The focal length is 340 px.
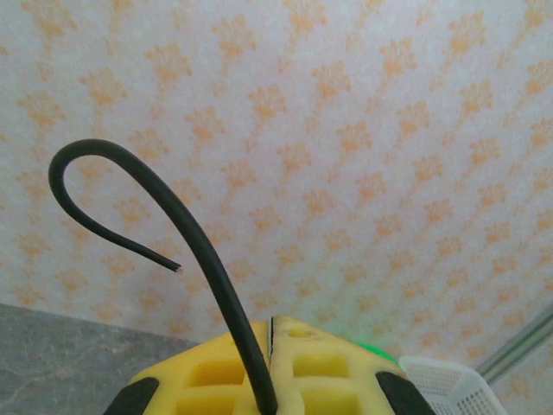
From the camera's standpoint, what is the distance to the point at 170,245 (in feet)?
1.978

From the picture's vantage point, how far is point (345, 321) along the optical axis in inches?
29.23

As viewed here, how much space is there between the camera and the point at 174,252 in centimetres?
61.0

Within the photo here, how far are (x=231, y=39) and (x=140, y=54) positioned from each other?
4.71 inches

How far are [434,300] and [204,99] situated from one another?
24.44 inches

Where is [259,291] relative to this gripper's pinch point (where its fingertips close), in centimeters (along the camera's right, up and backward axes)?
(-2.6, -13.1, -58.4)

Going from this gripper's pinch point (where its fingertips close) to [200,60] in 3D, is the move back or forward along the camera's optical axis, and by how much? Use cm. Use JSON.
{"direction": "forward", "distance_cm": 35.5}

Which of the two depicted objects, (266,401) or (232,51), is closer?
(266,401)

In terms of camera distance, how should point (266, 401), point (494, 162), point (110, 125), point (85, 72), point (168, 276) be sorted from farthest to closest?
point (168, 276)
point (494, 162)
point (110, 125)
point (85, 72)
point (266, 401)

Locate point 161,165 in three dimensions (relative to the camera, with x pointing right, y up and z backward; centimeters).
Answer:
(-17.1, 6.6, -52.2)

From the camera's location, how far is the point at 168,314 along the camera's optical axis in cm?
68.9

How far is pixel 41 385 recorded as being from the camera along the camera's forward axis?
554 millimetres

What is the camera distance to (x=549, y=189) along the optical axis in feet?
1.958

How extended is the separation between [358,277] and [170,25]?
53.8 cm

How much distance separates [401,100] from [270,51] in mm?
204

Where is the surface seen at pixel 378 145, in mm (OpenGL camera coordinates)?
(165, 98, -531)

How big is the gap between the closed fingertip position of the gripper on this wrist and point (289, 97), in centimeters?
43.5

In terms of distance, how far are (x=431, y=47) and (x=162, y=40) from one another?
359mm

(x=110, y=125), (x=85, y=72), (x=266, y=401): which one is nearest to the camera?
(x=266, y=401)

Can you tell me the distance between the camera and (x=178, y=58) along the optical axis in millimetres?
445

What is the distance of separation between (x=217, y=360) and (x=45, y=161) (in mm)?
552

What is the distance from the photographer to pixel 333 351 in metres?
0.071

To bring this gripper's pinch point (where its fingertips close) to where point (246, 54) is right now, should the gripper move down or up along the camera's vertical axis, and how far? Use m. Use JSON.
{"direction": "up", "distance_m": 0.239}

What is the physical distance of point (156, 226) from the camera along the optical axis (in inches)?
22.82

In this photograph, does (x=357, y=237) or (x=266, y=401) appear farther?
(x=357, y=237)

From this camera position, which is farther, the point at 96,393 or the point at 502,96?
the point at 96,393

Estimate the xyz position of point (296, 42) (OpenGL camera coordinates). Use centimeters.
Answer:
(3.2, 21.8, -44.6)
